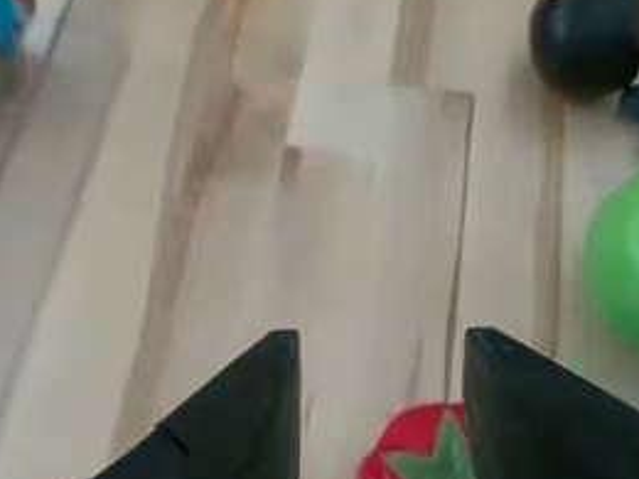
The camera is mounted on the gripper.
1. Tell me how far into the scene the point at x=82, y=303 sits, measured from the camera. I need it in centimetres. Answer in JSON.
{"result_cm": 34.6}
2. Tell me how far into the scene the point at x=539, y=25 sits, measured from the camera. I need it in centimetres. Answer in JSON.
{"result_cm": 36.8}
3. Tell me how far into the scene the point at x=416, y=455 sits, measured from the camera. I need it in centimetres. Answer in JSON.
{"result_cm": 25.9}
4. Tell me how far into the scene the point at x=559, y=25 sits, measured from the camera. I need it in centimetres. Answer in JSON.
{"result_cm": 36.0}
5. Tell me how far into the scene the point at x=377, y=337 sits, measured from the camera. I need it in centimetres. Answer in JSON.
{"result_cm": 33.8}
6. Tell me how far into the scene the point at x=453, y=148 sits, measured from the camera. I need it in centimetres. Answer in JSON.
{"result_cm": 37.9}
